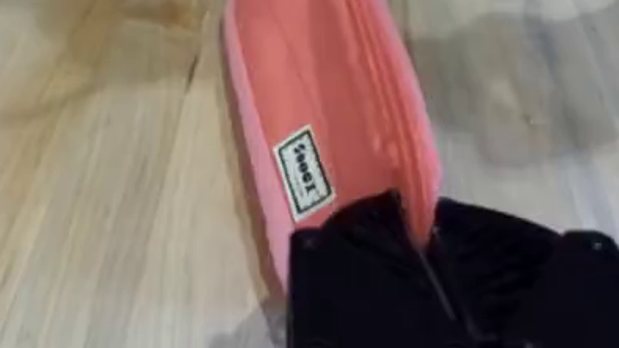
Guess how far the surface at (25, 286) is from the lens.
A. 44.8 cm
B. 22.2 cm
C. 11.0 cm
D. 90.5 cm
Answer: B. 22.2 cm
Estimate how far the surface at (209, 292) lies from the surface at (25, 286) in the physical scene.
A. 7.3 cm
B. 14.3 cm
Answer: A. 7.3 cm
need distance the surface at (307, 91) to the surface at (569, 192)
A. 9.3 cm
B. 19.0 cm
Answer: B. 19.0 cm
please estimate depth for the surface at (246, 286)
A. 24.9 cm
B. 35.7 cm
Answer: A. 24.9 cm
For this image, determine the depth of the surface at (307, 91).
A. 23.2 cm
B. 6.0 cm
C. 11.8 cm
D. 3.1 cm
Answer: A. 23.2 cm
Depth to the surface at (378, 173), please.
A. 7.2 cm
B. 34.3 cm
C. 20.4 cm
D. 12.1 cm
Answer: C. 20.4 cm
